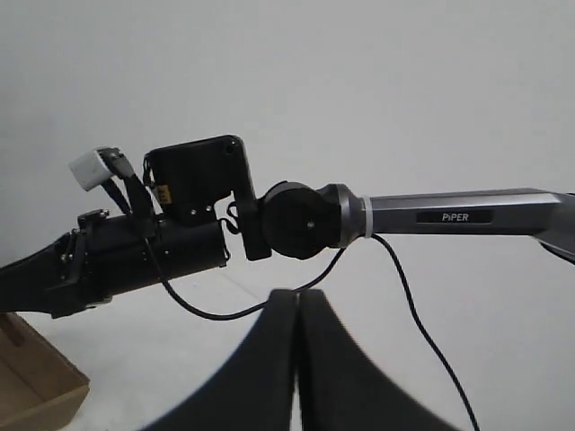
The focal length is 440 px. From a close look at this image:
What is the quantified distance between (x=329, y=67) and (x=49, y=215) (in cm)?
77.9

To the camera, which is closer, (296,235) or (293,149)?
(296,235)

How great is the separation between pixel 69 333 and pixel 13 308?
190 mm

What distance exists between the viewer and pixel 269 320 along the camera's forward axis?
0.316 ft

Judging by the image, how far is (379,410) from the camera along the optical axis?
0.065 meters

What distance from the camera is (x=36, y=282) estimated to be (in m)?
0.323

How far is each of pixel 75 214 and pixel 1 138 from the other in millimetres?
317

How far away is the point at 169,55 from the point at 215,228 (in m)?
0.694

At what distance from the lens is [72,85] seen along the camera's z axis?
104.8 centimetres

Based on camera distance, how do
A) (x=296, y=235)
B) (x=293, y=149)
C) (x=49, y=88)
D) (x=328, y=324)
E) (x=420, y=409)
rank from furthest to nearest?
(x=49, y=88) > (x=293, y=149) > (x=296, y=235) > (x=328, y=324) > (x=420, y=409)

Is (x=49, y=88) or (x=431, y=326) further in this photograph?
(x=49, y=88)

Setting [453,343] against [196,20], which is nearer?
[453,343]

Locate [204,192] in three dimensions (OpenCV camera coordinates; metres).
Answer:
(-0.063, -0.003, 0.332)

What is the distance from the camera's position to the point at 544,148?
25.37 inches

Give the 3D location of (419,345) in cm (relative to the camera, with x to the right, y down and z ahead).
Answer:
(22.6, 25.8, 77.1)

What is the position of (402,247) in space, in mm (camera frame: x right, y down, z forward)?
(198, 88, 766)

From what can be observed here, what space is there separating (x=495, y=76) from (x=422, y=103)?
0.354 ft

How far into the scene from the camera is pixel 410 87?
0.716 m

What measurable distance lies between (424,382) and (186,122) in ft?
2.193

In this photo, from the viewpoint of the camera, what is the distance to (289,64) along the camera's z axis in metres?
0.799

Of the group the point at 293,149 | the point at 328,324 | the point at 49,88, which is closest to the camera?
the point at 328,324

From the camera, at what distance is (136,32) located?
3.161ft

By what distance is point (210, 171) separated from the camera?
33.0 centimetres
